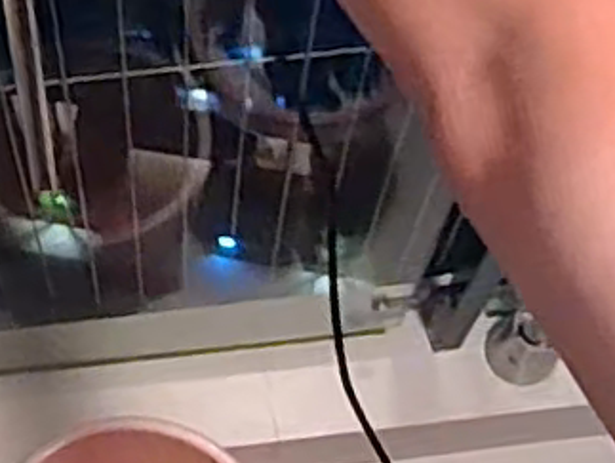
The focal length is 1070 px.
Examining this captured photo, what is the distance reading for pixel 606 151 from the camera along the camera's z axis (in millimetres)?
340

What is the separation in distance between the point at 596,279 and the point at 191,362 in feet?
4.141

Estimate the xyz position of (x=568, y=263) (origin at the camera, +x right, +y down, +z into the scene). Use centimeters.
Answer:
(7.7, 1.0, 33.2)

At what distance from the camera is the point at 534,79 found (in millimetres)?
364

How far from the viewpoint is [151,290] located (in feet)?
4.867

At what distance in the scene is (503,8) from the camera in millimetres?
377

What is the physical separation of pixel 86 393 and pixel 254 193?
1.248 feet

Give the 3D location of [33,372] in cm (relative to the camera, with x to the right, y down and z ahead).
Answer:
(-38.9, 20.0, 147.4)

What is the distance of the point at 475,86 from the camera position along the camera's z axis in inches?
15.23

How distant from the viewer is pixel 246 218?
1.469 meters

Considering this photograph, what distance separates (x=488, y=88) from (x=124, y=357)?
120.9 cm

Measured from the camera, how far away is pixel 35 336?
1.459m

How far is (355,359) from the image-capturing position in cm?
152.8

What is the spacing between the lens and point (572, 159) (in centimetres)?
34.4

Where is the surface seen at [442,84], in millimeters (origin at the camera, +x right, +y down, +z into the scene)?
(47, -52, 395)
